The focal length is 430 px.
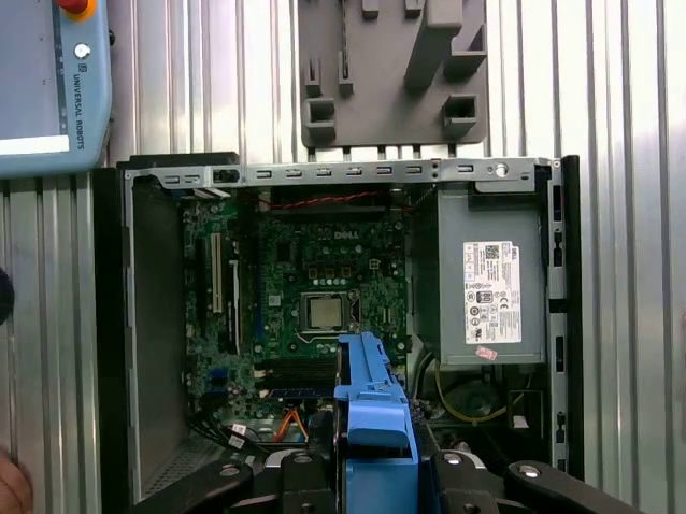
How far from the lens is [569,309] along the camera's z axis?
309 millimetres

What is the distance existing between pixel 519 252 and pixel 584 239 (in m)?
0.21

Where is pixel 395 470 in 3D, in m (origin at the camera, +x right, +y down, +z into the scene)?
(0.015, 0.061, 0.120)

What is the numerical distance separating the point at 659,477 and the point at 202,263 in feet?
1.87

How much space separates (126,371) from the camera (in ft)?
1.03

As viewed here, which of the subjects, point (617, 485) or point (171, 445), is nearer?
point (171, 445)

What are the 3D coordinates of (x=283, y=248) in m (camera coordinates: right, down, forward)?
(-0.065, -0.009, 0.465)

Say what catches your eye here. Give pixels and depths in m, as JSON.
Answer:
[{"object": "grey power box", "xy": [483, 290], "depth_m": 0.323}]

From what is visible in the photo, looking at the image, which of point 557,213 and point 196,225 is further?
point 196,225

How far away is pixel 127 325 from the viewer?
0.32m

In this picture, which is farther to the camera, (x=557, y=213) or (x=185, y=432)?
(x=185, y=432)

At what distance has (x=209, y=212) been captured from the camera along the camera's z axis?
0.47m

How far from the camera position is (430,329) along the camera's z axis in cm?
36.5

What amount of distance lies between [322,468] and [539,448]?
300 millimetres

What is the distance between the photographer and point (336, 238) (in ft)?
1.53

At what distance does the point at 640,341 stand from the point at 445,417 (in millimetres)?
239

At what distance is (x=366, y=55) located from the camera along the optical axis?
0.47 meters

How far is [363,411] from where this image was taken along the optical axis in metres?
0.13
